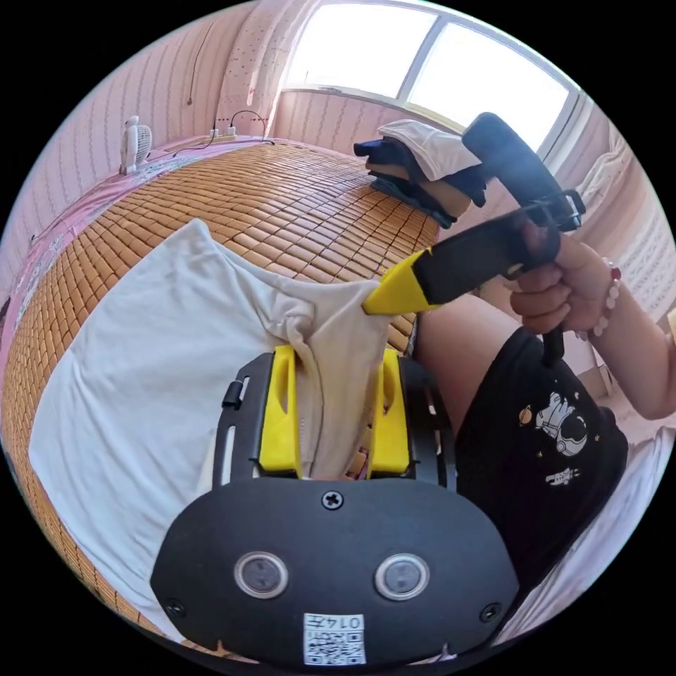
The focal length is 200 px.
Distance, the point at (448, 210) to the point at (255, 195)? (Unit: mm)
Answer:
About 512 millimeters.
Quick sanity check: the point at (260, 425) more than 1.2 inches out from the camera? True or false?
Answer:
True.
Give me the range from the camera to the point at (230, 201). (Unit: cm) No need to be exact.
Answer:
About 31 centimeters.
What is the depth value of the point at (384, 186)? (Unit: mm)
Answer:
About 486 millimeters.
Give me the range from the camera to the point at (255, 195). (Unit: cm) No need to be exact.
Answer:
About 34 centimeters.
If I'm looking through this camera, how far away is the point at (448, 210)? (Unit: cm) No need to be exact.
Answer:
About 44 centimeters.
